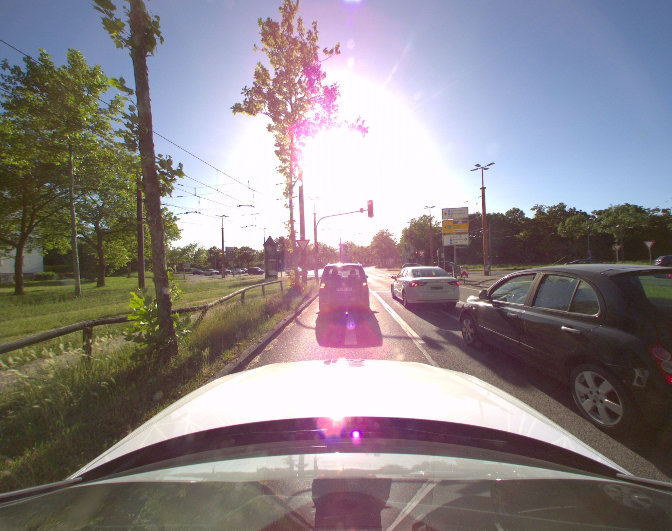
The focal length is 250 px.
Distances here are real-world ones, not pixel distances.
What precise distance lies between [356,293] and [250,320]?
3.34 meters

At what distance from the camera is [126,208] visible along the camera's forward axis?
21437 mm

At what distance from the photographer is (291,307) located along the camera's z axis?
8.50 m

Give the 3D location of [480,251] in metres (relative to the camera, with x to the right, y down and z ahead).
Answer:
(35.62, -3.25, 64.20)

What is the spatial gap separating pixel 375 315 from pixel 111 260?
39.8 meters

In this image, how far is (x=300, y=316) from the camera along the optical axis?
24.8ft

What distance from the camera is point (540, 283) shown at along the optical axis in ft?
10.6

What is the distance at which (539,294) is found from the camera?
10.7 feet

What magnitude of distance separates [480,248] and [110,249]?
7092 cm

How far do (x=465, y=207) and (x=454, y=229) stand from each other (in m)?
2.08

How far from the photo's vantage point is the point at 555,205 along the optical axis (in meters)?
62.9

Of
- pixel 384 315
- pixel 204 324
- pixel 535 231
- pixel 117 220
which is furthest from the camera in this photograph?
pixel 535 231

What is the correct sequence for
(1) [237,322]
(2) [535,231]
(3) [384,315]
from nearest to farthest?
(1) [237,322], (3) [384,315], (2) [535,231]

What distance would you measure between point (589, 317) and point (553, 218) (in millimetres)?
77498

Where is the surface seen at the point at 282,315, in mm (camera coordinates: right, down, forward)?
(-1629, 1426, 7063)

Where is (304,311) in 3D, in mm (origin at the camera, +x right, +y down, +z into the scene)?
(-1225, 1576, 8532)

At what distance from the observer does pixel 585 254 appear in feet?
182

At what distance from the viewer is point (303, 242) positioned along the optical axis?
14.7 meters

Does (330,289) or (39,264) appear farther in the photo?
(39,264)

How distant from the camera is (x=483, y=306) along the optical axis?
167 inches

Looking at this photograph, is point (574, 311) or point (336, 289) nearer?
point (574, 311)

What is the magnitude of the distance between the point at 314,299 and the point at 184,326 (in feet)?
25.2
